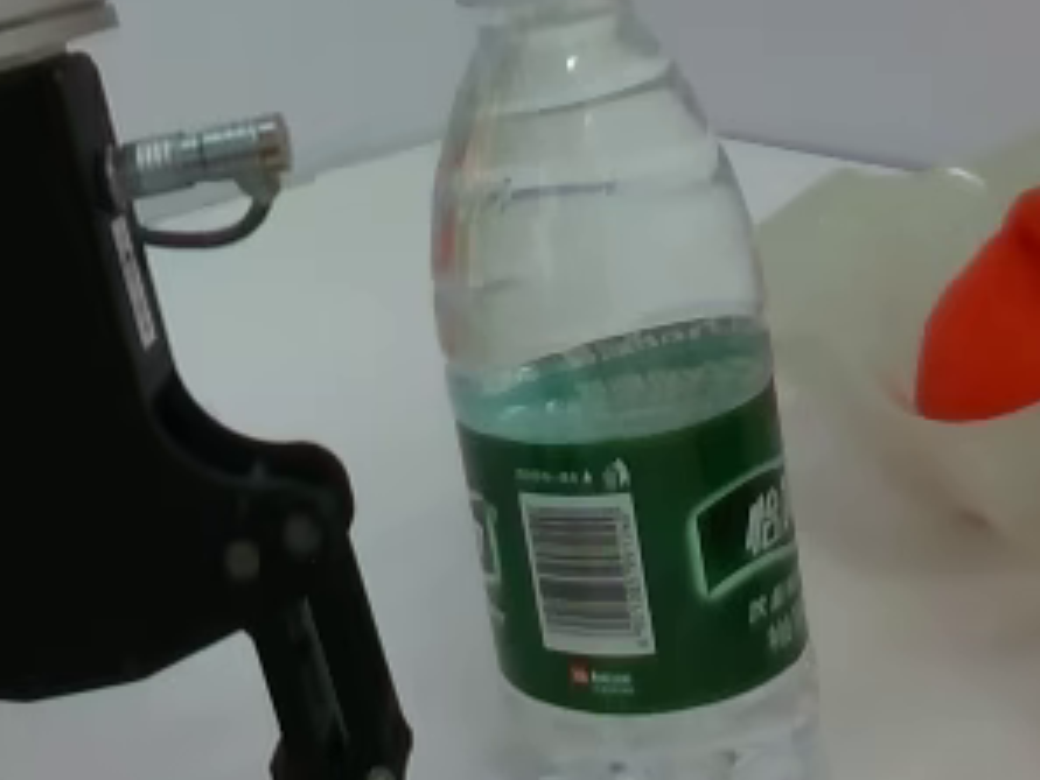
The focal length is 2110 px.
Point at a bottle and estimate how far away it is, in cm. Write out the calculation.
Location: (604, 337)
Endpoints: (451, 385), (769, 336)
Size in pixels = sqrt((769 - 451)^2 + (385 - 336)^2) = 322 px
Physical size ≈ 5.8 cm
Depth = focal length * physical size / size in pixels = 2110 * 5.8 / 322 = 38.0 cm
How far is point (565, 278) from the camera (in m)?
0.37
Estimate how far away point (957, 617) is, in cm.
46.1
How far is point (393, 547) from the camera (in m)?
0.56
